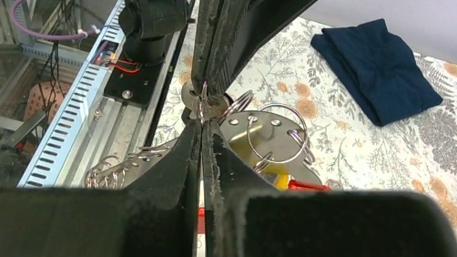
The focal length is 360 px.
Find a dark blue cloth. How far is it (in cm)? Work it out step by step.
Position in the image: (370, 59)
Edge pixels: (346, 28), (413, 114)
Apparent span = sqrt((413 - 346)^2 + (114 - 28)^2) = 109 px
Real span ≈ 20.7 cm
Depth = focal length * real span / apparent span = 360 * 20.7 / 109 = 68.4 cm
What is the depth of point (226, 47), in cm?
13.6
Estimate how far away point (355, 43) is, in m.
0.692
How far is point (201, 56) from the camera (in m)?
0.138
